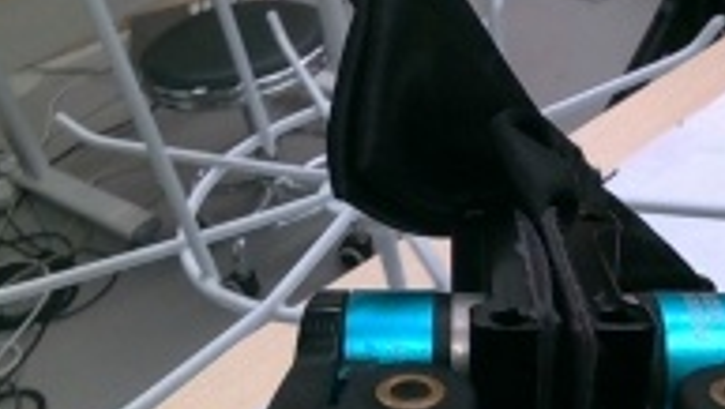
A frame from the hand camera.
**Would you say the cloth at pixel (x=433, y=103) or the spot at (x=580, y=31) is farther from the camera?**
Looks like the spot at (x=580, y=31).

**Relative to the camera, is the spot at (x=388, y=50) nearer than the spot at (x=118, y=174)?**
Yes

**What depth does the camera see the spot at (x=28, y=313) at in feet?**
Its depth is about 5.1 feet.

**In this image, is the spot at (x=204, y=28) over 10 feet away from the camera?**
No

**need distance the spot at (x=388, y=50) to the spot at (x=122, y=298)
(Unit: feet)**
That's roughly 5.1 feet.

